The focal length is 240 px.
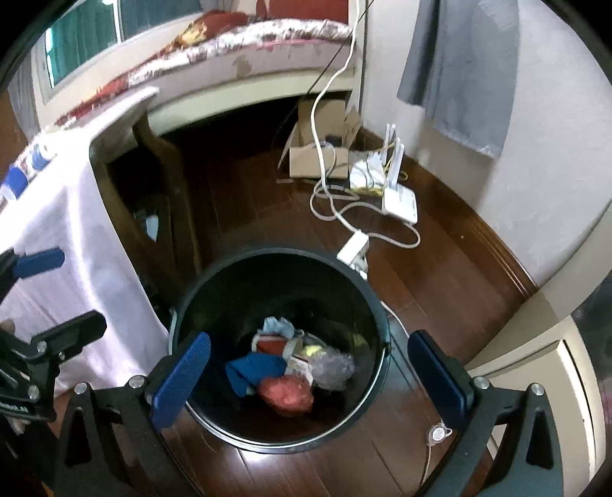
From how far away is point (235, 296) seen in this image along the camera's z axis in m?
0.331

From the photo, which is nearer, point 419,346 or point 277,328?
point 419,346

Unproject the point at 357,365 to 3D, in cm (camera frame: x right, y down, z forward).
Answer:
(6.6, 13.9, 29.6)

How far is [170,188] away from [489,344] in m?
1.000

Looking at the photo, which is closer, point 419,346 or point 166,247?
point 419,346

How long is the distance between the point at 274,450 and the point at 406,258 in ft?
1.772

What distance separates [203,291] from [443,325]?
0.499 metres

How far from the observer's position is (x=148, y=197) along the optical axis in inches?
25.66

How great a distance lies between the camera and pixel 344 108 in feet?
2.623

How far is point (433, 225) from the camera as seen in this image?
25.53 inches

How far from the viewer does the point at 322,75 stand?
2.162 ft

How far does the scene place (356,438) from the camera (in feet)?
1.136

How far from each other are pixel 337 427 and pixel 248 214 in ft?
2.084

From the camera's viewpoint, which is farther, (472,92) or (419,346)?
(472,92)

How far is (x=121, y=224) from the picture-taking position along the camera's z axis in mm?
199

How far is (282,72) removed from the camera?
0.598 metres

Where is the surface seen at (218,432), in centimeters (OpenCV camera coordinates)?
(-8.5, 16.0, 16.7)
